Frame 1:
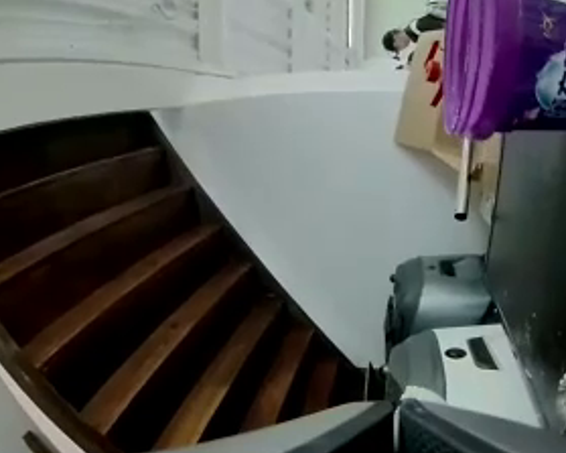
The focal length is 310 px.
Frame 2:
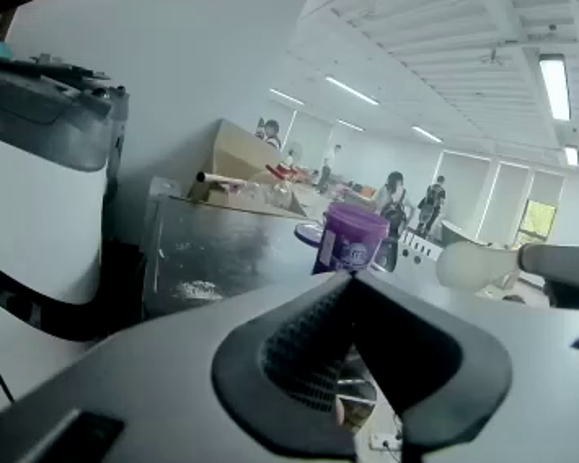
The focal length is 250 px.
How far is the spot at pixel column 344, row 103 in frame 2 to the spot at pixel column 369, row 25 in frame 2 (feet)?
7.7 feet
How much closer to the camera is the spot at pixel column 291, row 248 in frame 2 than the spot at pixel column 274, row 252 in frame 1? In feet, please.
3.7 feet
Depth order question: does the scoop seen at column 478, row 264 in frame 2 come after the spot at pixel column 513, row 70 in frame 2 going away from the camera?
nope
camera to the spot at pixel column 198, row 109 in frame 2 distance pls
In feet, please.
4.8 feet
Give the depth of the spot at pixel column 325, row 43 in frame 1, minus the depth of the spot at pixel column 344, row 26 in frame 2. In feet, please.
7.3 feet
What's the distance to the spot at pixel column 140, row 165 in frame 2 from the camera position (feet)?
5.0 feet
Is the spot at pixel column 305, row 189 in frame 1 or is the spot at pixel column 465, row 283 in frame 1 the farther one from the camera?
the spot at pixel column 305, row 189 in frame 1
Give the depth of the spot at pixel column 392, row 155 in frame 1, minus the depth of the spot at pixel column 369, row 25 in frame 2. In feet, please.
-1.4 feet
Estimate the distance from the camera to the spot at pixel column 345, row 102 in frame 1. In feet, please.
5.0 feet
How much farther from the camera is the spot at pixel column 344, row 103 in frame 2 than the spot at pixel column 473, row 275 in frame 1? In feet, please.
10.4 feet
